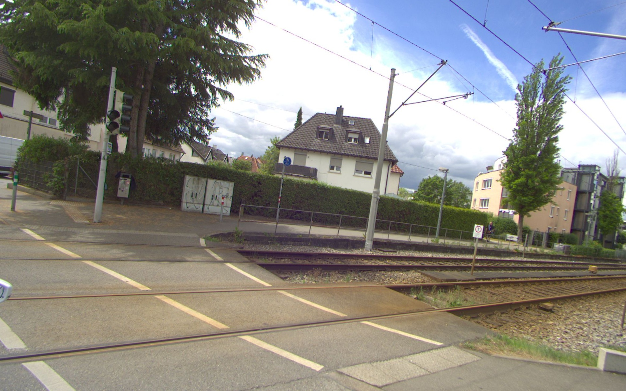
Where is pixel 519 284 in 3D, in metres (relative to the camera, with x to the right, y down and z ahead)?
(6.93, 2.60, 10.86)

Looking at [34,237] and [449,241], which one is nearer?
[34,237]

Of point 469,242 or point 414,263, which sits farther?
point 469,242

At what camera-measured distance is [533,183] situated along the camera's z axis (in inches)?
1278

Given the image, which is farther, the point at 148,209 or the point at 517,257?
the point at 517,257

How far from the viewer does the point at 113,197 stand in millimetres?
11914

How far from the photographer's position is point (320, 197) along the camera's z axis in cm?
1664

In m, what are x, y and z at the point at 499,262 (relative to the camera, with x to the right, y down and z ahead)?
(9.65, 2.94, 16.81)

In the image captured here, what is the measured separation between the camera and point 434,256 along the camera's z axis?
15002mm

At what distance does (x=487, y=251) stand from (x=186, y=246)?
18245 millimetres

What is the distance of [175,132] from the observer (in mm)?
14490

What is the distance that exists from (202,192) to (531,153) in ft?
110

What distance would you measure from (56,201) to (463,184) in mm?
72635

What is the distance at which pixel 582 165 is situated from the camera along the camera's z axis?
47788 mm

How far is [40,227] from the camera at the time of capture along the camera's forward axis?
7.30m

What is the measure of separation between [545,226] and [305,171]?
33.4 meters

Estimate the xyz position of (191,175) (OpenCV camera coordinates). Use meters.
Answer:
(-5.02, -1.13, 13.13)

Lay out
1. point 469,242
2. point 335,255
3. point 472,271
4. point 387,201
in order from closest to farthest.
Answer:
point 335,255 < point 472,271 < point 387,201 < point 469,242

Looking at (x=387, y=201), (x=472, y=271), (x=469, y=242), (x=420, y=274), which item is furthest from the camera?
(x=469, y=242)

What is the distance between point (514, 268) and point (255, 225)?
1173cm

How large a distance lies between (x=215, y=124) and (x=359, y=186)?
1993cm

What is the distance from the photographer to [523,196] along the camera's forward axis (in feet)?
109

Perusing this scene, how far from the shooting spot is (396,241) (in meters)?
15.1
